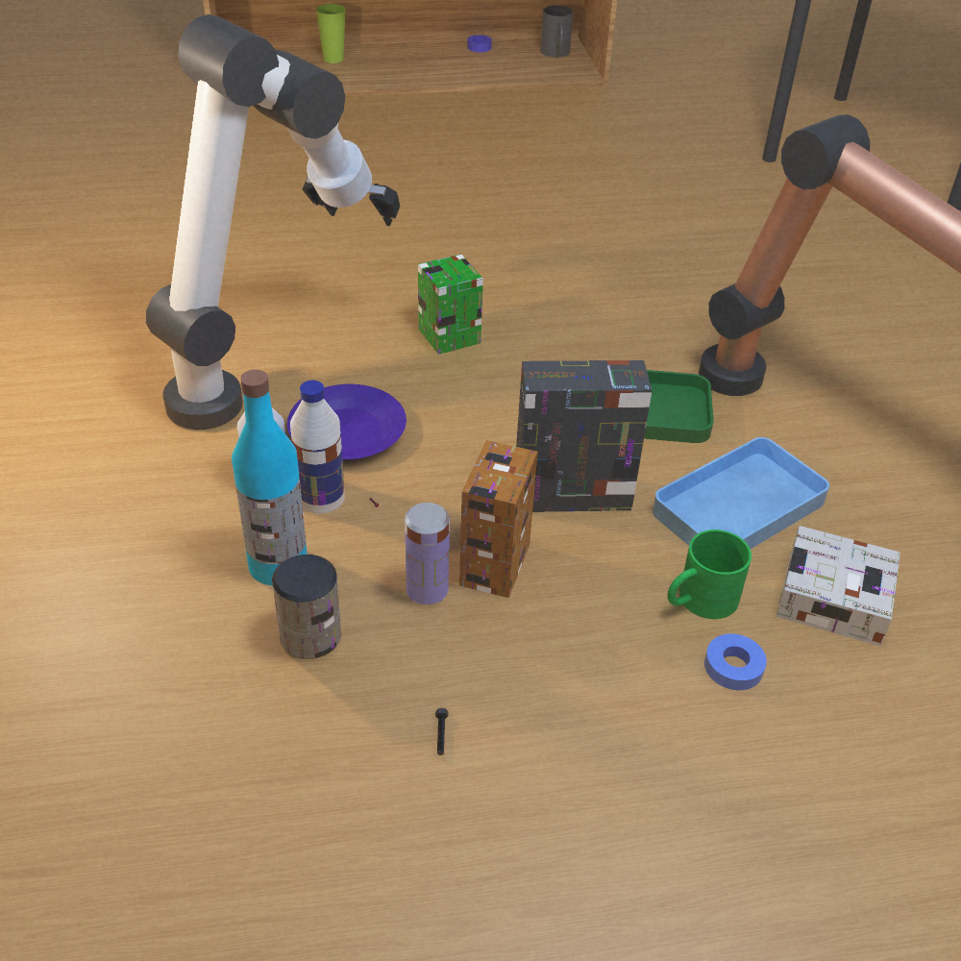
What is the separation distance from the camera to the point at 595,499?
1543 millimetres

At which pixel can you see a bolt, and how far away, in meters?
(441, 718), 1.288 meters

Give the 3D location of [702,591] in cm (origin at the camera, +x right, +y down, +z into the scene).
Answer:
(27.2, 13.6, 139.7)

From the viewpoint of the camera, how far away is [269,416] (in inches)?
50.93

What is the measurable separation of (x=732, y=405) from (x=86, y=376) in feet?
3.248

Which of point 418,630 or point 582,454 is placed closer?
point 418,630

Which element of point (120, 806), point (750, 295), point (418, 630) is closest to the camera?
point (120, 806)

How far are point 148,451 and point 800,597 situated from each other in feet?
2.994

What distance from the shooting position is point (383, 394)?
1.702 m

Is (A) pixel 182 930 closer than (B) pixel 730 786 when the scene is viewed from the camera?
Yes

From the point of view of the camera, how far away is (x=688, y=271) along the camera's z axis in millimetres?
2020

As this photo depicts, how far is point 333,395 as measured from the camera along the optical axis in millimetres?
1706

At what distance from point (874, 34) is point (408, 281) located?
1.638 metres

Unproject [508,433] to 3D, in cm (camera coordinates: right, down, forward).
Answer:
(4.2, -6.9, 167.5)

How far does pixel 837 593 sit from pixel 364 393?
73.9 cm

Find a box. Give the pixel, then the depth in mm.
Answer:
[497,518], 1350 mm

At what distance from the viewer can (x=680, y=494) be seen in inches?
62.41

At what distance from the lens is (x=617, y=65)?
267.9 centimetres

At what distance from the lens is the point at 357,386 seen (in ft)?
5.623
